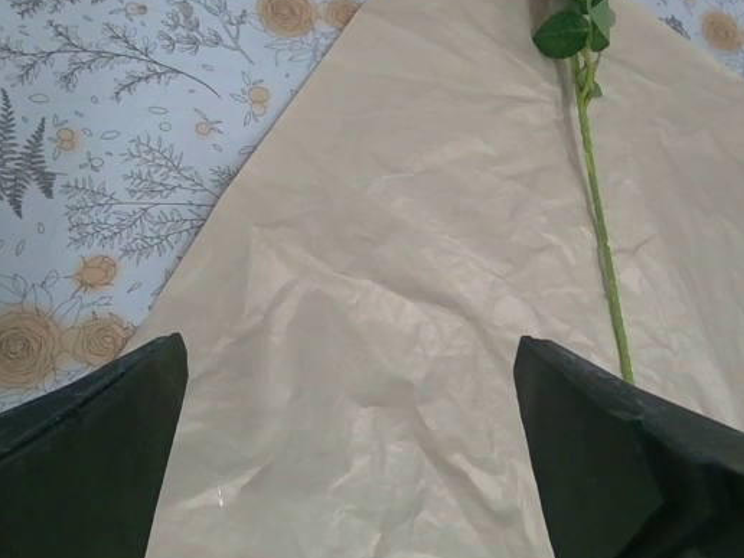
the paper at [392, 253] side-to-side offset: 2.3cm to the right
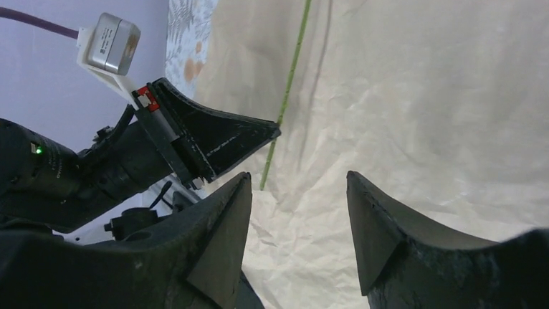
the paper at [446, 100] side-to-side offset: 11.9cm to the right
